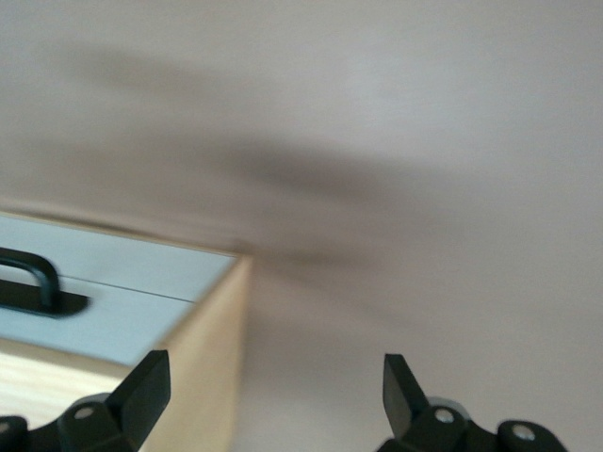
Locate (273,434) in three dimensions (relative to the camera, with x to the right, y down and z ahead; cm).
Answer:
(-3.8, 25.8, 45.0)

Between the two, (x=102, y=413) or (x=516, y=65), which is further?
(x=516, y=65)

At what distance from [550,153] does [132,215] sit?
0.413m

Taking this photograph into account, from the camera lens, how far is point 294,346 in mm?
410

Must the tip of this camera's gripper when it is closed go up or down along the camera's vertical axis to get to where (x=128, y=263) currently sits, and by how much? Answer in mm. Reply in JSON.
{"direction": "up", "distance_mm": 28}

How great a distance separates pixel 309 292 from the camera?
1.275ft

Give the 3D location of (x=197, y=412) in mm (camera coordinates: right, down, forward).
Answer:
(-85, 148, 289)

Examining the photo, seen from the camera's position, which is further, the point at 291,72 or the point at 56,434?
the point at 291,72

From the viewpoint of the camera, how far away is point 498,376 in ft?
1.270

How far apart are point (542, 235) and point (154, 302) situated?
0.344 metres

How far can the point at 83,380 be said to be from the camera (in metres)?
0.194

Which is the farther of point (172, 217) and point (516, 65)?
point (172, 217)

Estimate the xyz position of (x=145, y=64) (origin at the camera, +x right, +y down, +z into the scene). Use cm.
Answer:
(-15.1, -15.5, 34.4)

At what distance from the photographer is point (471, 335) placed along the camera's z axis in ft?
1.240

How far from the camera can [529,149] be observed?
1.054ft

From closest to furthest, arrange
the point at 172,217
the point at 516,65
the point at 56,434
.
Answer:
the point at 56,434
the point at 516,65
the point at 172,217

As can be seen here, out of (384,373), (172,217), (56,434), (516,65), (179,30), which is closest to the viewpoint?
(56,434)

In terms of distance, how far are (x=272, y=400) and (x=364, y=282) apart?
0.191 metres

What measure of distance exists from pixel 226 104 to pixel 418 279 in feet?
0.838

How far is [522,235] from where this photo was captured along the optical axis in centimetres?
34.3

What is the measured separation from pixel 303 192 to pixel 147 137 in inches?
6.56

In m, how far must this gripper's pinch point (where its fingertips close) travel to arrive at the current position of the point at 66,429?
0.085

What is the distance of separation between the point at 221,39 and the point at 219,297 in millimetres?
231

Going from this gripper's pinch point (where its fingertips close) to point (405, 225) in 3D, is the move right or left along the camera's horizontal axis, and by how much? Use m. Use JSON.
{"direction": "right", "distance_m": 0.110}

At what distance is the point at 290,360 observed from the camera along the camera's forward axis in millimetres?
416

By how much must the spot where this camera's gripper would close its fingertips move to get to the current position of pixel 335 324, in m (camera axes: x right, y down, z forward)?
(0.045, 0.045, 0.231)

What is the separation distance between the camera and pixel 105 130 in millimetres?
368
